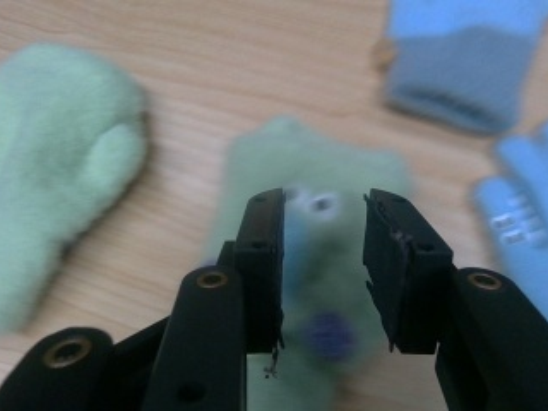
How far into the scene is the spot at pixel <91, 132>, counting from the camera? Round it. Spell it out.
six inches
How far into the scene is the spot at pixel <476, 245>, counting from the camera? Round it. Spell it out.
six inches
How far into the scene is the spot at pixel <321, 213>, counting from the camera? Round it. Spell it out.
four inches
